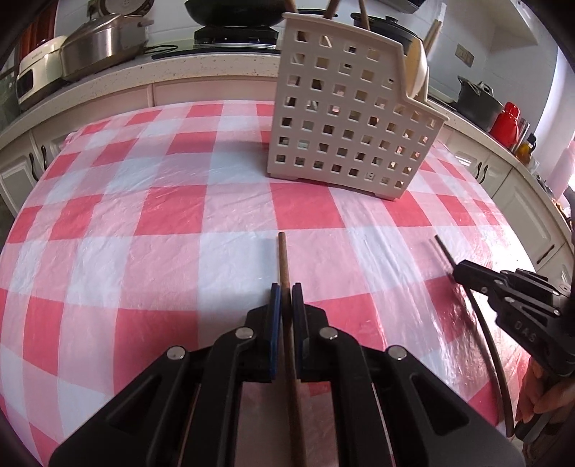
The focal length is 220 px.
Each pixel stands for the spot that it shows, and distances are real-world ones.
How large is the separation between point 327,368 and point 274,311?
0.113 ft

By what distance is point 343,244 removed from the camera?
16.6 cm

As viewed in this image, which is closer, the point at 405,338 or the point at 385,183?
the point at 405,338

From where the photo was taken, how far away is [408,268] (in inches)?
6.34

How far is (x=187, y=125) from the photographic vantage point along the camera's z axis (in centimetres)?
26.2

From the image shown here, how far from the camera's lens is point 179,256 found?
0.452ft

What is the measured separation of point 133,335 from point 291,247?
0.400 feet

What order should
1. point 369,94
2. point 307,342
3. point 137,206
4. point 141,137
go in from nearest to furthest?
point 307,342, point 369,94, point 137,206, point 141,137

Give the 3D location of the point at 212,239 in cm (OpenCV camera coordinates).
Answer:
(-5.2, 0.2, 15.1)

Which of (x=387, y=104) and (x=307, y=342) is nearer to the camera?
(x=307, y=342)

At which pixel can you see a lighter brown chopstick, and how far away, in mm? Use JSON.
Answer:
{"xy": [284, 266], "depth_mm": 140}

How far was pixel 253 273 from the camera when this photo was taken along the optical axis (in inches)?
5.50

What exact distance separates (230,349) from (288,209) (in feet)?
0.430

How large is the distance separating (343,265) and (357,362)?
98 mm

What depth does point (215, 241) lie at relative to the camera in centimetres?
15.0

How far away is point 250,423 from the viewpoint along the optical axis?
82 millimetres

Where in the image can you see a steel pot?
[104, 40]

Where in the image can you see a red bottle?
[505,124]

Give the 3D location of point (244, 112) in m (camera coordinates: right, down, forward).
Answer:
(-0.066, -0.195, 0.307)

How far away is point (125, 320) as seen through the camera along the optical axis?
0.102 metres
